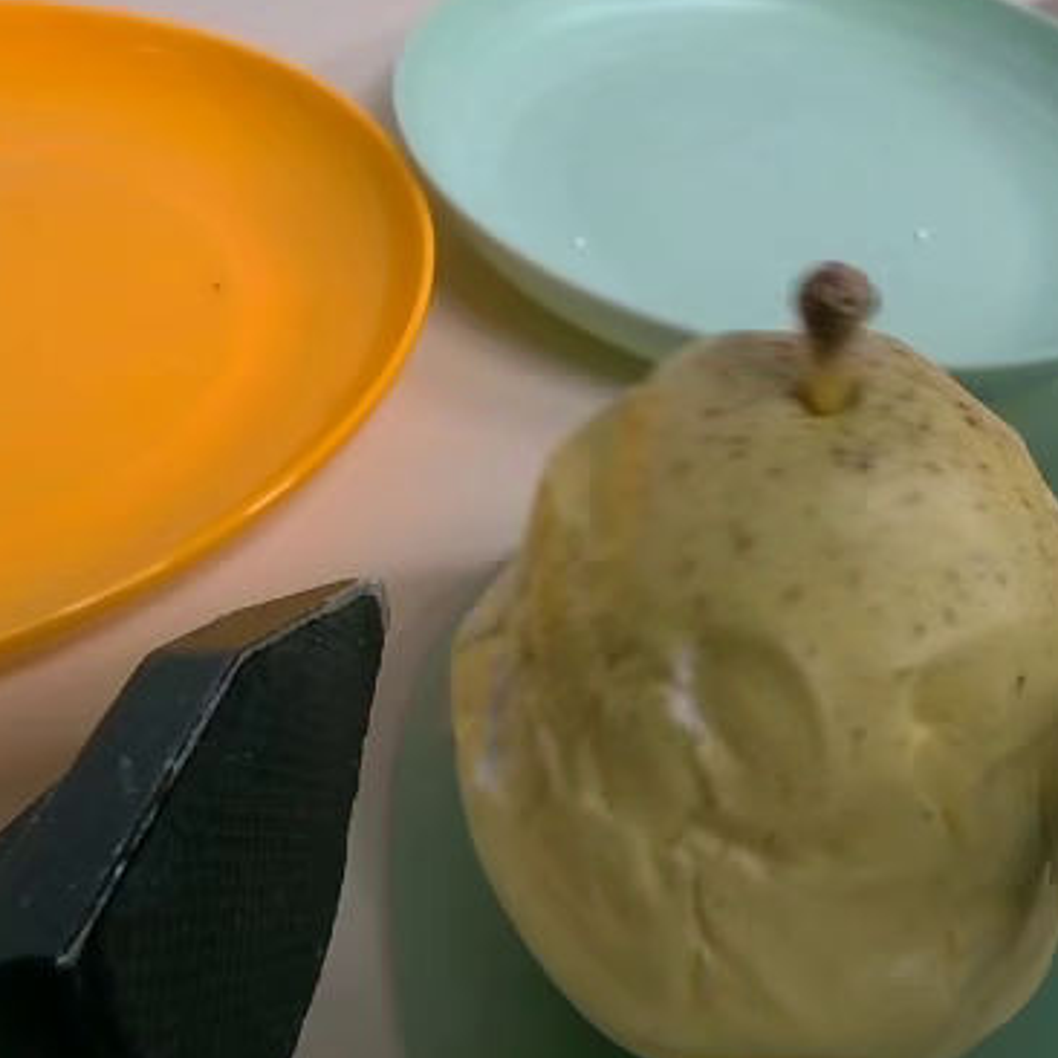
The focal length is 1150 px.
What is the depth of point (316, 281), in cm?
23.0
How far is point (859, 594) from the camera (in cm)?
8.4
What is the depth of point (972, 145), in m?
0.302
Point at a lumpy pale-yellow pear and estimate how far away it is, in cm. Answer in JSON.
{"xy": [787, 689], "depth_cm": 8.4}
